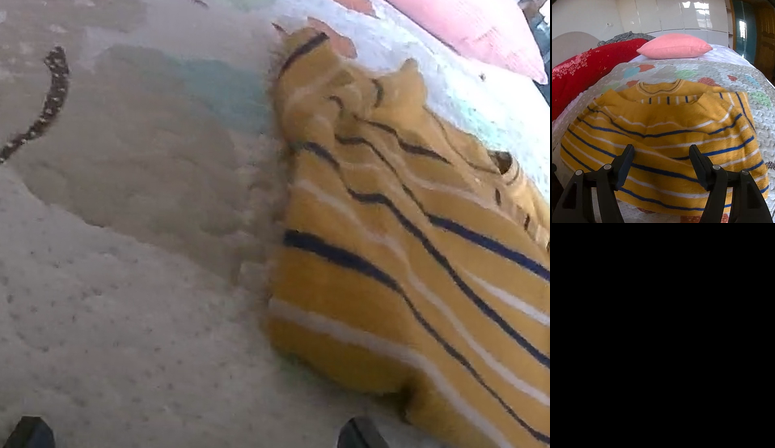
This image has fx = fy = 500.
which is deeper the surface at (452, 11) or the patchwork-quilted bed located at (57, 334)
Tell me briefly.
The surface at (452, 11), it's more distant.
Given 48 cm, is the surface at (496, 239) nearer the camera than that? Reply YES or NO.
YES.
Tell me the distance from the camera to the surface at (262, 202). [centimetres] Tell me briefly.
Somewhere near 20.9 cm.
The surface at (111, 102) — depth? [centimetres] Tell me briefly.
Approximately 19.4 cm.
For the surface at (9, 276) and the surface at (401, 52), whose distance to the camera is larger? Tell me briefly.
It's the surface at (401, 52).
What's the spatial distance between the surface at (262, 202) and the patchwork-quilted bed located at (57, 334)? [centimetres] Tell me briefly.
About 10.8 cm, straight-line.
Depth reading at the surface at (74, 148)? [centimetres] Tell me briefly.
That's 16.6 cm.
